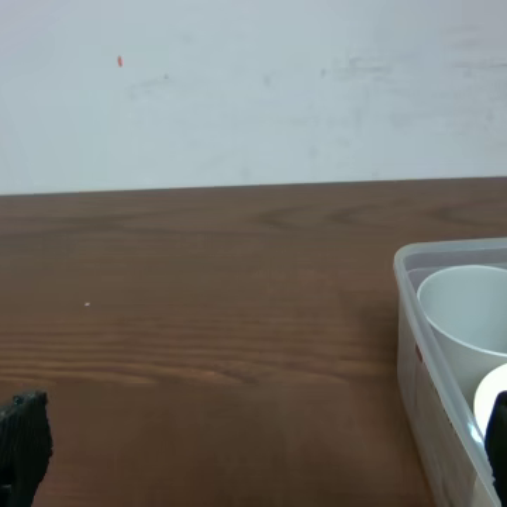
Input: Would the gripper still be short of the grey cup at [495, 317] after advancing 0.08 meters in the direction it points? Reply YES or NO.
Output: YES
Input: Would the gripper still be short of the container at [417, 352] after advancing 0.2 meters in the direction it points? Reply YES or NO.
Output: NO
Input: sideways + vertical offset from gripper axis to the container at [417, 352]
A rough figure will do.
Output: 0.07 meters right and 0.07 meters down
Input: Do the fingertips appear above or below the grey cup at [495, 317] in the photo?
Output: below
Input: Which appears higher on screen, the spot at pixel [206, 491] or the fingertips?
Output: the fingertips
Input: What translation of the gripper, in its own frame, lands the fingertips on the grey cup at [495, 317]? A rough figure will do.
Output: 0.14 meters right, 0.08 meters down and 0.16 meters forward
